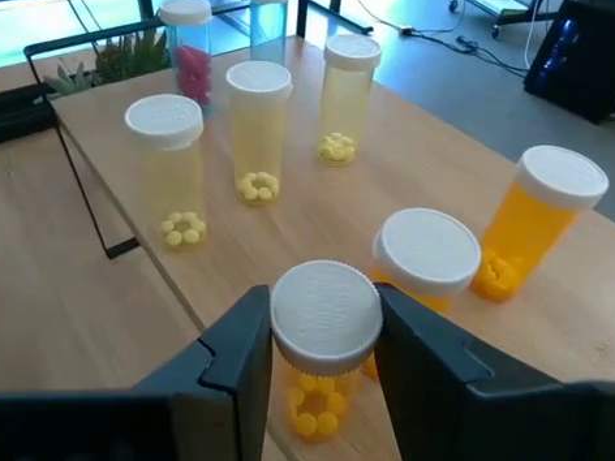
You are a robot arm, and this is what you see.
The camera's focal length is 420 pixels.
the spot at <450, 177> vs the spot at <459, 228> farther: spot at <450, 177>
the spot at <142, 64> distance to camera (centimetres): 39.8
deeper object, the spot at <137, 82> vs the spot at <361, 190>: spot at <137, 82>
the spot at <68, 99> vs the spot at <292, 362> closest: spot at <292, 362>
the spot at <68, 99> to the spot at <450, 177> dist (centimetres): 23.4
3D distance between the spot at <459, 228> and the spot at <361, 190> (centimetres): 10.7
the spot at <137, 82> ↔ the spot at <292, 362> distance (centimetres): 24.8
